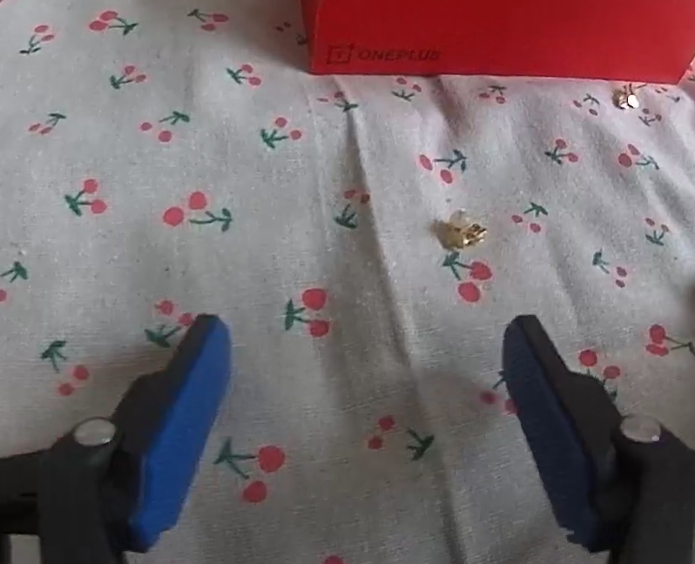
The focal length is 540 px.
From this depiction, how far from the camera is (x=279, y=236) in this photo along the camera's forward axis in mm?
142

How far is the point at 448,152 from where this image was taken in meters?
0.166

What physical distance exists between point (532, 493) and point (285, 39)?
6.48 inches

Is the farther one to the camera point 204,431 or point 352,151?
point 352,151

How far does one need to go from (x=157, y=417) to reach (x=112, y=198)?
0.256 feet

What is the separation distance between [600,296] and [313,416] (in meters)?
0.088

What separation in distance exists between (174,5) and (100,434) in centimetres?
16.1

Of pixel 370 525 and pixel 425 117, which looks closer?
pixel 370 525

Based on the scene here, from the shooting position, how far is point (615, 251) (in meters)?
0.155

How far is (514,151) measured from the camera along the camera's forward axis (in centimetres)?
17.2

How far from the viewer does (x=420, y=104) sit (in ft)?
0.578

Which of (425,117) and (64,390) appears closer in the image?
(64,390)

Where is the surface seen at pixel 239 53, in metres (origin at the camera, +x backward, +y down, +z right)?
(-0.168, -0.077, -0.038)

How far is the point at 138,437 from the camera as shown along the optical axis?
7.8 centimetres

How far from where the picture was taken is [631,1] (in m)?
0.161

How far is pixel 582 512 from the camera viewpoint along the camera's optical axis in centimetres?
6.9

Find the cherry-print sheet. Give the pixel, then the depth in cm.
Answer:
(37, 166), 13.7 cm

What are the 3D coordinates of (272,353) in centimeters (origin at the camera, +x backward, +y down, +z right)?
(-12.6, 1.7, -1.8)
